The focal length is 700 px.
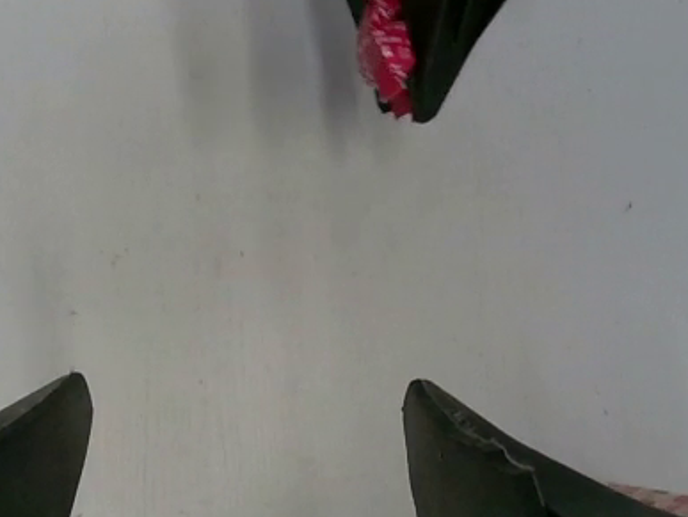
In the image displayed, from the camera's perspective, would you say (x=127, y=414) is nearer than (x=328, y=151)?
Yes

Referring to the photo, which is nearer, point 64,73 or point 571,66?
point 64,73

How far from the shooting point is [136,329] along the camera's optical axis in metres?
0.337

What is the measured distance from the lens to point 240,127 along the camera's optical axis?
38.7 cm

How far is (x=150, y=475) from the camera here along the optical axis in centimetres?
32.6

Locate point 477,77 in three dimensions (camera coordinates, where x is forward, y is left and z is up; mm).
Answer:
(481, -87, 119)

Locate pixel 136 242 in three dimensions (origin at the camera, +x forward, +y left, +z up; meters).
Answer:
(0.346, 0.105, 0.008)

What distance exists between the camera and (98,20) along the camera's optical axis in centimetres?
35.9

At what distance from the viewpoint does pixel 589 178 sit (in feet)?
1.693

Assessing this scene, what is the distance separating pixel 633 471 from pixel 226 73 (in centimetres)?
37.5

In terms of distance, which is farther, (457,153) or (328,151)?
(457,153)

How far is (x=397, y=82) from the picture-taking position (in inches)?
12.76

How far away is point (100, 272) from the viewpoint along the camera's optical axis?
1.096ft

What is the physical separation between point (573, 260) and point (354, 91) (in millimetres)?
192

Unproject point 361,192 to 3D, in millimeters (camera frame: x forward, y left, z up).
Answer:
(418, -9, 38)

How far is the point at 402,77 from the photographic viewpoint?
0.326m

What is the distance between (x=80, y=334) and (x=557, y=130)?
1.158ft

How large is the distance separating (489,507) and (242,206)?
0.302 m

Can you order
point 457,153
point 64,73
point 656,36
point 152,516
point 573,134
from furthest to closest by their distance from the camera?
point 656,36 > point 573,134 > point 457,153 > point 64,73 > point 152,516

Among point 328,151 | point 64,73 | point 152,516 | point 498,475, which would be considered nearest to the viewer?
point 498,475

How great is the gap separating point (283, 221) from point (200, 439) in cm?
12.8

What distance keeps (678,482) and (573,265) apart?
0.175 metres

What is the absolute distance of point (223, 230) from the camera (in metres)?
0.371
